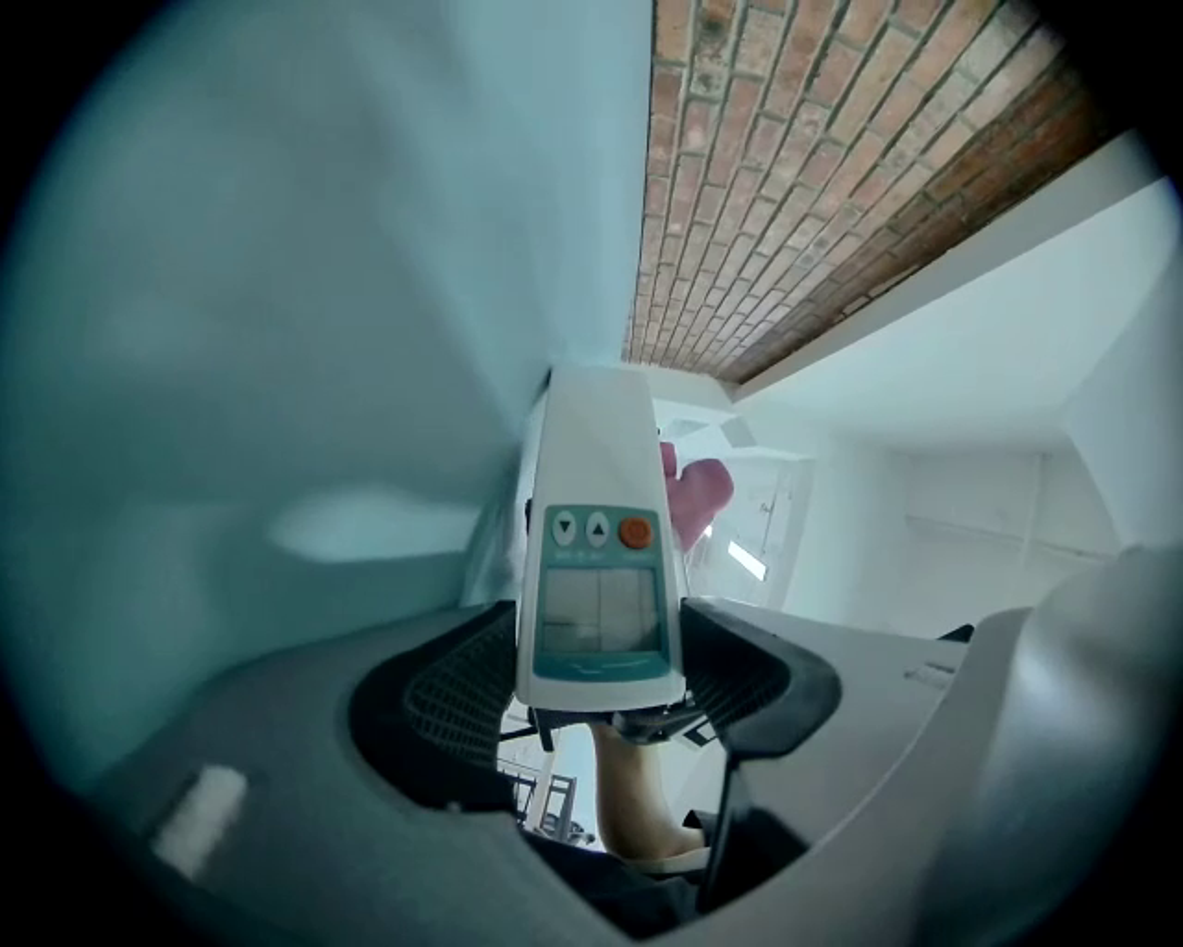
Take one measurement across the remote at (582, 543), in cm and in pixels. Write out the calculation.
Real span ≈ 5.2 cm
Edge pixels: (525, 547), (673, 537)
Span in pixels = √((673 − 525)² + (547 − 537)²) = 148 px
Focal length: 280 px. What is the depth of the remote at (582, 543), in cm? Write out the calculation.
Distance from the camera = focal length × real span ÷ span in pixels = 280 × 5.2 ÷ 148 = 9.8 cm
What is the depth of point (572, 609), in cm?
8.4
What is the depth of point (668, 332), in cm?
111.2
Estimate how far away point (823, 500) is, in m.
1.555
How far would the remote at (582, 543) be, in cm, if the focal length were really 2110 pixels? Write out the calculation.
Distance from the camera = focal length × real span ÷ span in pixels = 2110 × 5.2 ÷ 148 = 74.1 cm
